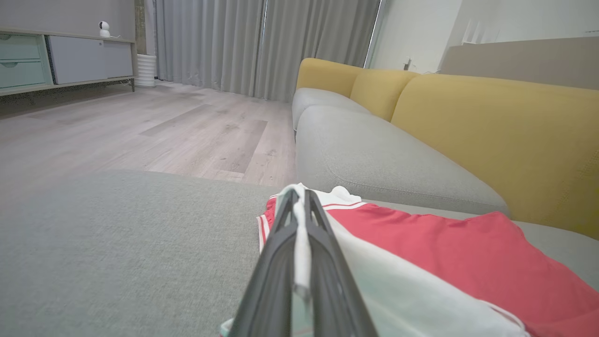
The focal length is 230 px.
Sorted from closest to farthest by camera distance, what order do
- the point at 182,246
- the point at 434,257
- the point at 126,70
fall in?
1. the point at 182,246
2. the point at 434,257
3. the point at 126,70

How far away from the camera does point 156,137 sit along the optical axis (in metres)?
1.37

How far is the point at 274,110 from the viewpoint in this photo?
8.973ft

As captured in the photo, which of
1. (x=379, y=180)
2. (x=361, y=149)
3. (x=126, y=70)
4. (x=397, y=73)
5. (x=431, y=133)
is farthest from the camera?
(x=126, y=70)

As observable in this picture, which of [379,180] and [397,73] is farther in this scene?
[397,73]

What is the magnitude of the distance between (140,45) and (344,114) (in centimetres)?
263.8

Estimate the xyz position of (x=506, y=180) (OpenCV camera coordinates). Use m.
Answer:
(0.631, 0.004, 0.678)

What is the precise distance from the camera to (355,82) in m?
2.40

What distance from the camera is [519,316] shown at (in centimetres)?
20.7

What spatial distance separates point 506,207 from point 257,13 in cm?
331.9

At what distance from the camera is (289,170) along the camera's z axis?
1.30 metres

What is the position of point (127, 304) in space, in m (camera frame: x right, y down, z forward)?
(-0.130, 0.095, 0.168)

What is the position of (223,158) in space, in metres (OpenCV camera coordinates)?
(-0.424, -0.113, 1.284)

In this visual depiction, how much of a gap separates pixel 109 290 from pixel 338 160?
54.8cm

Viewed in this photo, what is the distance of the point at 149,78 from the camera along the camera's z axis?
2.57 meters

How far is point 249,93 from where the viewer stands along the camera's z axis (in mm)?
3298

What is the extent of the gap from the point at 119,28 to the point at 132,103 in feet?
3.23

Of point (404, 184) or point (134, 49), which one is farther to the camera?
point (134, 49)

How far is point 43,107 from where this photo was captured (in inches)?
58.00

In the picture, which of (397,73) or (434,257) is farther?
(397,73)

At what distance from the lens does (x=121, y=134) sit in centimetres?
133.5

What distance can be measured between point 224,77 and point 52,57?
199.8cm

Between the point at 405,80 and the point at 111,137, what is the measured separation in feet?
5.88
